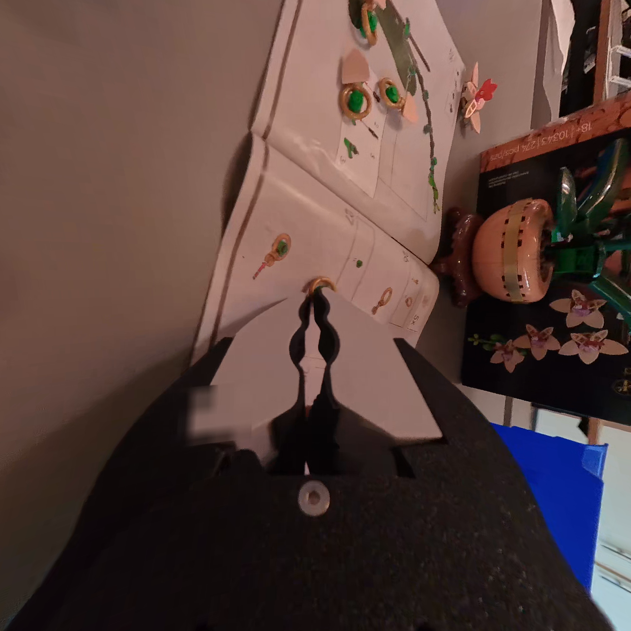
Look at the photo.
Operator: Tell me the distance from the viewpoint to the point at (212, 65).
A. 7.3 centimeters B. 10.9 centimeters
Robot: B. 10.9 centimeters
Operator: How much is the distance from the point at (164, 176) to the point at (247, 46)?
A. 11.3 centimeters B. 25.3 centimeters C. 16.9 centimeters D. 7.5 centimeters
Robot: D. 7.5 centimeters
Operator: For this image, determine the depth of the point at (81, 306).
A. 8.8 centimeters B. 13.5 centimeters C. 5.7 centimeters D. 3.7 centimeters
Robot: A. 8.8 centimeters
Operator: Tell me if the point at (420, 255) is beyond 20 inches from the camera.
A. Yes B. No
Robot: B. No
